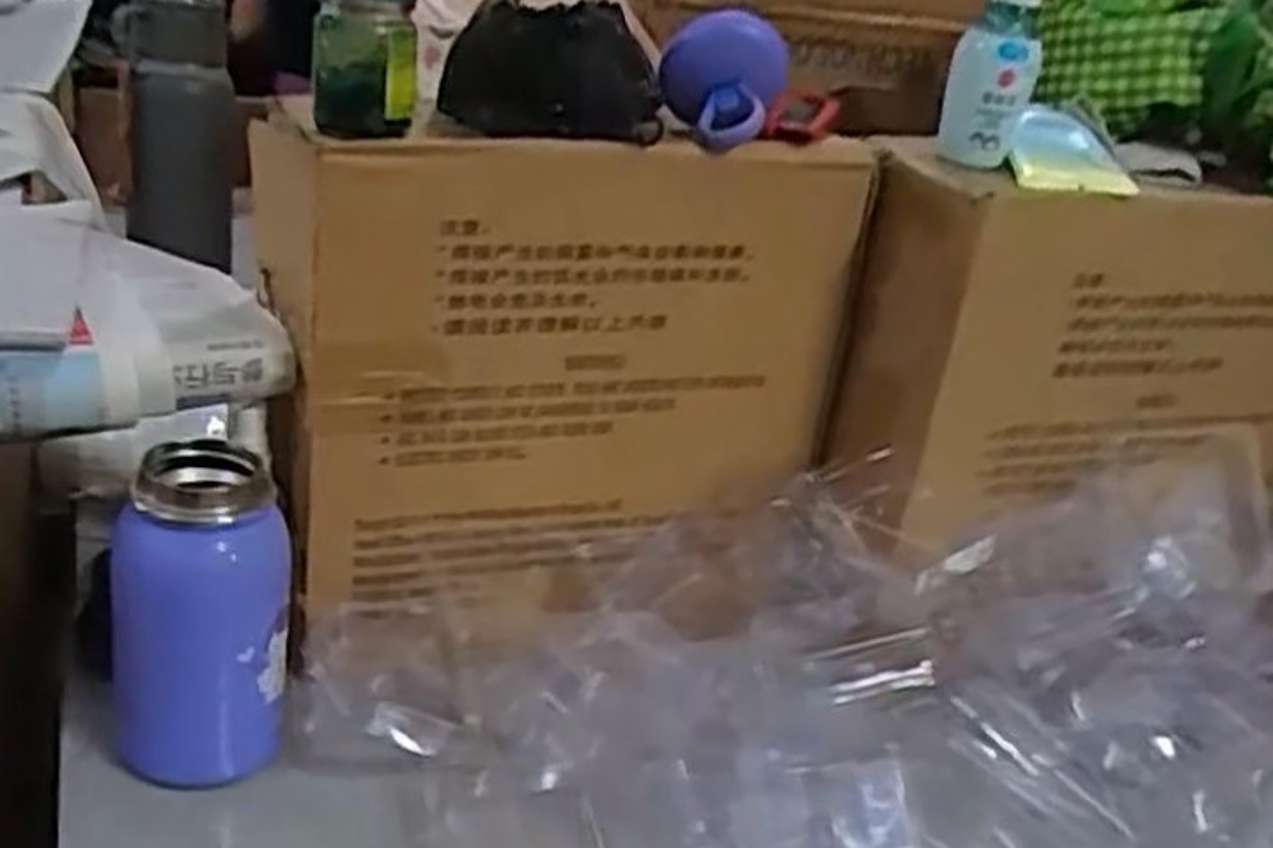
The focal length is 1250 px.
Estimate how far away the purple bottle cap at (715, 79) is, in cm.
57.5
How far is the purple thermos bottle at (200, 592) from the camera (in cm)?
54.2
